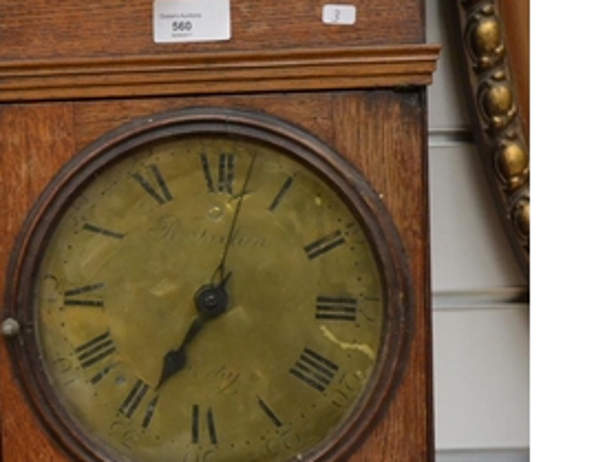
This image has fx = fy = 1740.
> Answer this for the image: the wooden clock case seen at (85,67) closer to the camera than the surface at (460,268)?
yes
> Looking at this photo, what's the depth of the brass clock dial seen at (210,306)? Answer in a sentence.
I'd estimate 102.9 centimeters.
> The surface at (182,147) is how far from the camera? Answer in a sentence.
It's roughly 103.7 centimeters from the lens.
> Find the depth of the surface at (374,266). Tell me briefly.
103.9 centimeters.
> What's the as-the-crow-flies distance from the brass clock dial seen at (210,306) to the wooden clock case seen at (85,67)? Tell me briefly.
Looks like 15.9 centimeters.
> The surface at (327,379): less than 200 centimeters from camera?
yes
